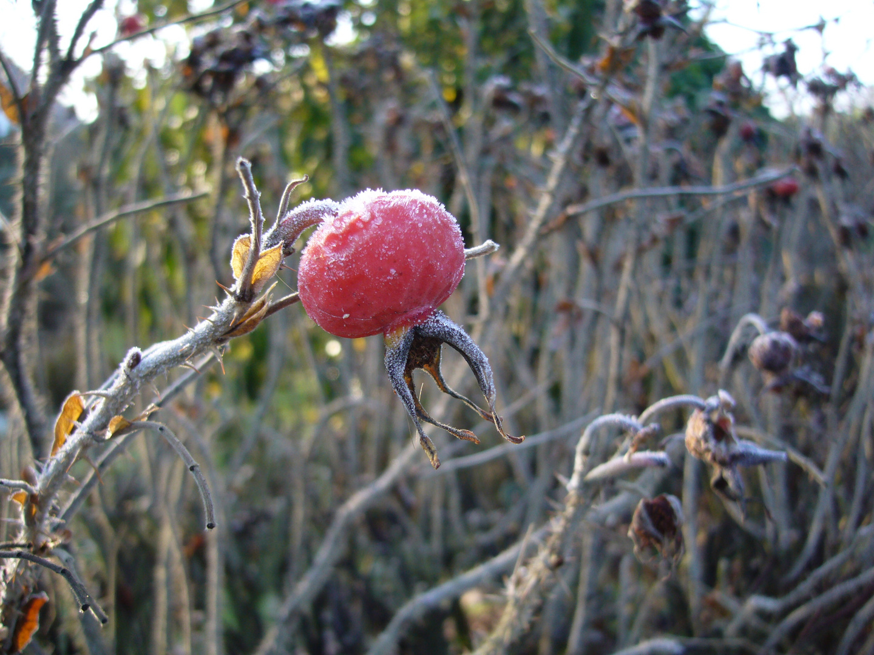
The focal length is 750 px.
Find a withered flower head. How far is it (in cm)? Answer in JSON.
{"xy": [724, 446], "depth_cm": 16.0}
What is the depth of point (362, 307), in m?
0.12
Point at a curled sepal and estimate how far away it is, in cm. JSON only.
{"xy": [429, 361], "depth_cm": 13.4}
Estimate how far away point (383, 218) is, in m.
0.12
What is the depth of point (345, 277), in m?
0.12
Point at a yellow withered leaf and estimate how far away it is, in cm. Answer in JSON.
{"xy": [67, 419], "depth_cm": 13.7}
